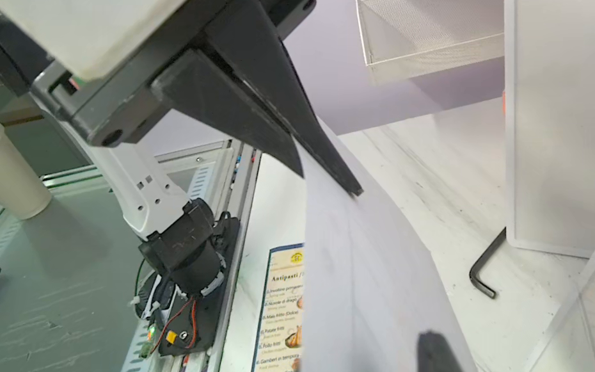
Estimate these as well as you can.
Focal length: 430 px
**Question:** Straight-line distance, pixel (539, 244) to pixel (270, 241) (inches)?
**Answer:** Roughly 15.1 in.

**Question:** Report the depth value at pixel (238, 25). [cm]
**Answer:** 15.1 cm or so.

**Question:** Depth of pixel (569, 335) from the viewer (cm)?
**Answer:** Somewhere near 35.2 cm.

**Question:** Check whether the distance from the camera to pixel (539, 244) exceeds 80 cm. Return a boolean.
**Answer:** False

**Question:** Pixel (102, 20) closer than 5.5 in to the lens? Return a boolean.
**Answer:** True

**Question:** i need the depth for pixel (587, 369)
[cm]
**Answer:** Around 32.4 cm.

